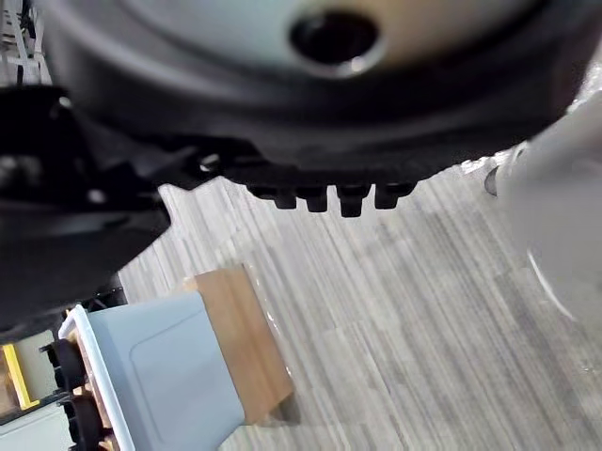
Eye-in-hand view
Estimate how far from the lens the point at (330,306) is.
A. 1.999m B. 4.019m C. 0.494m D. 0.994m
D. 0.994m
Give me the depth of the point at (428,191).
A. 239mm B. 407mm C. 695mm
C. 695mm
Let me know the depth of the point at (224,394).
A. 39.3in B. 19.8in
A. 39.3in
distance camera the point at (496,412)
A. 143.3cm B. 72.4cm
B. 72.4cm
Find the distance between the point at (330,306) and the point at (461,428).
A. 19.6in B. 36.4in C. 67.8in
A. 19.6in
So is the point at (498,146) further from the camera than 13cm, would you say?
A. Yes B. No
B. No
